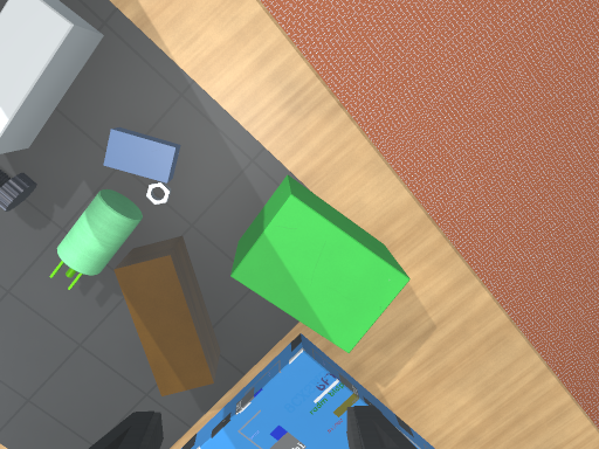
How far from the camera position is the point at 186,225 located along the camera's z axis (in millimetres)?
318

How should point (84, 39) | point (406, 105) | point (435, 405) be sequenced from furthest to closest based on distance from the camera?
point (406, 105) > point (435, 405) > point (84, 39)

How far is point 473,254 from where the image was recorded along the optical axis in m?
1.304

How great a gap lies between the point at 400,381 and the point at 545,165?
3.569 ft

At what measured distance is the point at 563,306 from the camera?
1.359 metres

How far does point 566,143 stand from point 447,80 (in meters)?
0.356

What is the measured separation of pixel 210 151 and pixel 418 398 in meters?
0.234

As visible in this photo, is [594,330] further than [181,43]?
Yes

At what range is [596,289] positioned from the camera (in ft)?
4.431

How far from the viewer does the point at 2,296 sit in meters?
0.324

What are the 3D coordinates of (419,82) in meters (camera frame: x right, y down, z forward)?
(0.291, -0.345, 1.182)

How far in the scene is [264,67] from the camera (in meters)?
0.297

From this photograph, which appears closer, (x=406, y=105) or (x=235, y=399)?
(x=235, y=399)

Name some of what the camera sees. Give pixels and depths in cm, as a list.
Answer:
- plug [97,234]: 28.4 cm
- bolt [14,190]: 28.4 cm
- nut [153,197]: 30.8 cm
- block [317,266]: 26.0 cm

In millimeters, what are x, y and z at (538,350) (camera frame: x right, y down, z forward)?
(682, 359, 1390)

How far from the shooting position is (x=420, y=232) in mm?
329

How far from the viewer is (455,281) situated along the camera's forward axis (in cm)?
34.0

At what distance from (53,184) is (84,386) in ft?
0.474
